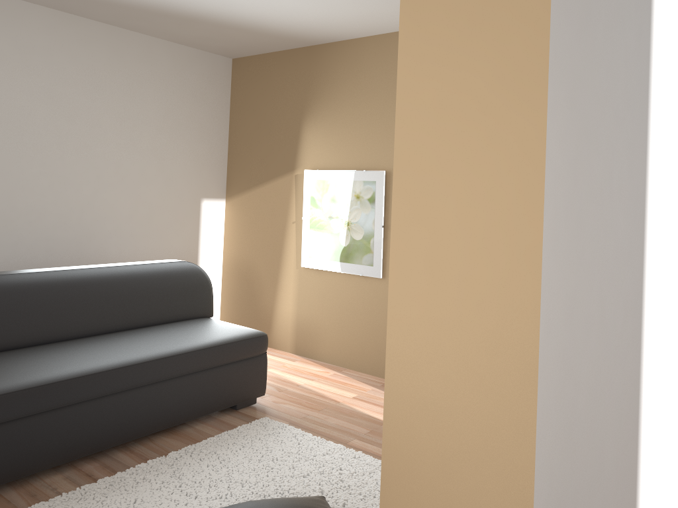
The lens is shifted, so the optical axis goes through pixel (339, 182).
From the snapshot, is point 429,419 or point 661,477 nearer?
point 429,419

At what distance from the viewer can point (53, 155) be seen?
4.26 meters

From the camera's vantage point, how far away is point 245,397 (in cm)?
361

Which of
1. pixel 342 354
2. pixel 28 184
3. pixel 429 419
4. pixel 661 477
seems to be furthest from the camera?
pixel 342 354

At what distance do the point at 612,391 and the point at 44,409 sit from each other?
2442mm

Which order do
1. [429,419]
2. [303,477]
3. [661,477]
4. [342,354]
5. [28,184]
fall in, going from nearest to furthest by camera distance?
1. [429,419]
2. [661,477]
3. [303,477]
4. [28,184]
5. [342,354]

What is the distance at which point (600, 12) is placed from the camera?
3.36 feet

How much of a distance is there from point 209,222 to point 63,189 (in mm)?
1412

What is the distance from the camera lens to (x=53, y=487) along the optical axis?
2599 mm

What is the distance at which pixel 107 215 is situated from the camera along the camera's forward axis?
4604 millimetres

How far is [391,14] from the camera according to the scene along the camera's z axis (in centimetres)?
402

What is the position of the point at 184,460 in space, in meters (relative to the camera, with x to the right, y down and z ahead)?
(-0.75, 1.36, 2.85)

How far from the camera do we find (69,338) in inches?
129

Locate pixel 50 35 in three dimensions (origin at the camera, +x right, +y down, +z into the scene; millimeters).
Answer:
(-2092, -1065, 4228)

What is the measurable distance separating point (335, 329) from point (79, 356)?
2.16 meters

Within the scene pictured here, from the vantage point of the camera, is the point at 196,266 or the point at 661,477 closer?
the point at 661,477

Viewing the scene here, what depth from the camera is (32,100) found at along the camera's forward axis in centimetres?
414

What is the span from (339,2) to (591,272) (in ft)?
10.3

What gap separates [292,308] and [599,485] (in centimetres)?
402

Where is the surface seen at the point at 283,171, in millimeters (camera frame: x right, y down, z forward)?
(-484, -91, 5101)

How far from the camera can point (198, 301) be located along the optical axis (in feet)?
13.2

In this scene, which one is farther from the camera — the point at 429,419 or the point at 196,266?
the point at 196,266

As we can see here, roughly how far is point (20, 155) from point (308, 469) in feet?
9.53
